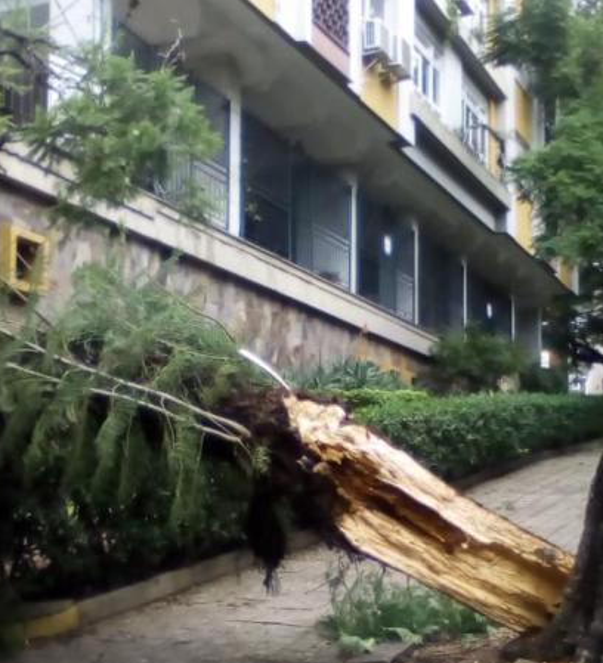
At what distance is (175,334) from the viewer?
7.27 m

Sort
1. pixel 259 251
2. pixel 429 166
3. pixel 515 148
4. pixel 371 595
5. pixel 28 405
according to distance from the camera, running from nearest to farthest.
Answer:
pixel 28 405, pixel 371 595, pixel 259 251, pixel 429 166, pixel 515 148

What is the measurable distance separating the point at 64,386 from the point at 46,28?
4.00 m

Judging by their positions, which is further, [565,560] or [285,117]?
[285,117]

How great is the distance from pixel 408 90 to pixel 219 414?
15.3 metres

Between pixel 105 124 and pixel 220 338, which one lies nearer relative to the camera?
pixel 220 338

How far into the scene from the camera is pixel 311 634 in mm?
8450

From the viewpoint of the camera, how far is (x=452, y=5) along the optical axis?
2612 cm

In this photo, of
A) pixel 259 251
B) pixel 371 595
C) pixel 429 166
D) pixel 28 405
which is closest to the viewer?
pixel 28 405

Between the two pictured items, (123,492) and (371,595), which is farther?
(371,595)

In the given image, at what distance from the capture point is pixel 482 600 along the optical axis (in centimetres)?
719

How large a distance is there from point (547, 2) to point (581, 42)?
2049 mm

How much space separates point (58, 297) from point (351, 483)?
2.05 meters

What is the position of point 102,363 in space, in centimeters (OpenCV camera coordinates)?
(-109, 18, 702)

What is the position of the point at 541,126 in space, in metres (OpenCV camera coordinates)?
(6.84, -5.86, 35.53)

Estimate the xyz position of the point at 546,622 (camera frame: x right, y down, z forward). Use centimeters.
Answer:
(140, 167, 716)

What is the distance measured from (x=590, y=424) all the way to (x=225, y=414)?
1970cm

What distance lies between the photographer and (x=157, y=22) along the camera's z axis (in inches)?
601

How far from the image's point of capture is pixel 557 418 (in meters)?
22.8

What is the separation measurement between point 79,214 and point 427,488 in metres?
3.56

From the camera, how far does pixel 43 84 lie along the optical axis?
1016 centimetres

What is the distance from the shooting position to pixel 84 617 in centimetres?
885

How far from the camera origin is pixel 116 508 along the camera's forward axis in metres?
8.63
